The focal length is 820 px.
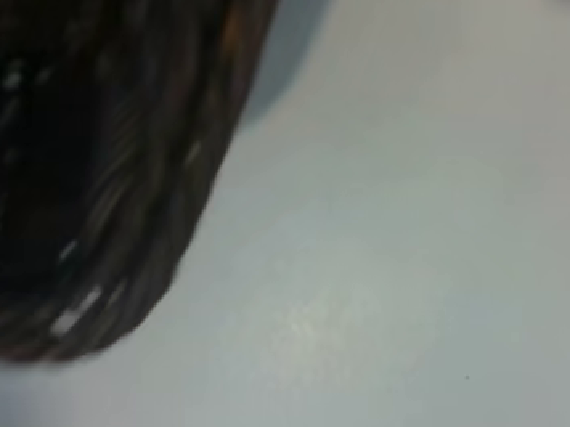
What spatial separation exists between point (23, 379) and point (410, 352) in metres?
0.089

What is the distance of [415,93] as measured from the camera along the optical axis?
171 millimetres

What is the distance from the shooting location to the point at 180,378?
0.187 meters

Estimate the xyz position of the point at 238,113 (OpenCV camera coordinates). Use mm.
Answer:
(-10, -21, 177)

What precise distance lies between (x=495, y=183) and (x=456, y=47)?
29 millimetres

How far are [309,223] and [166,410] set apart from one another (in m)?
0.055

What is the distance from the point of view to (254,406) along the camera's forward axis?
18.5 centimetres

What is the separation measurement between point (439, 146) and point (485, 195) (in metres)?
0.014

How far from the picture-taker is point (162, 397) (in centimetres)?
18.8

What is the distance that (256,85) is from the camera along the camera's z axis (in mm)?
176

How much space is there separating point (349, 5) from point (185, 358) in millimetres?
85

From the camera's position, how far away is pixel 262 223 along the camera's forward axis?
0.589 ft

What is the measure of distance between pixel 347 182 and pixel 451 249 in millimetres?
27

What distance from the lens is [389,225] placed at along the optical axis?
175 mm

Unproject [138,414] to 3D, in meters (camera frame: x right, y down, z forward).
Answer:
(-0.033, 0.046, 0.189)

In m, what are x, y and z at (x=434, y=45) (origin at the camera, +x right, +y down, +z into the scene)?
(0.031, -0.034, 0.169)

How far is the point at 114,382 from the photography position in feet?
0.621

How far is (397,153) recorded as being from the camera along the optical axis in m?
0.173
